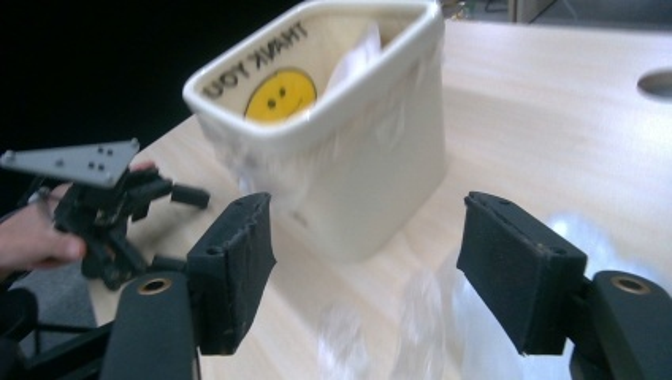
Q: the depth at the bin at [373, 167] in inches? Roughly is fine. Just the number.
A: 9
Q: Let me check the distance from the bin at [373, 167] to the point at [160, 154]. Give it in inches. Roughly is fine. Just the number.
A: 16
Q: How much distance lies between the point at [538, 45] and the point at [51, 227], point to point in inches? Roughly is fine. Just the number.
A: 22
Q: From where this photo was taken, how far away is the point at [661, 155] in inches? Roughly is fine. Just the number.
A: 10
Q: Tell me how far it is between the point at [661, 155] and the point at [343, 222]. Give it in inches. Roughly is fine. Just the number.
A: 10
Q: Check: the point at [51, 227] nearer than 30 inches to camera? (yes/no)
A: yes
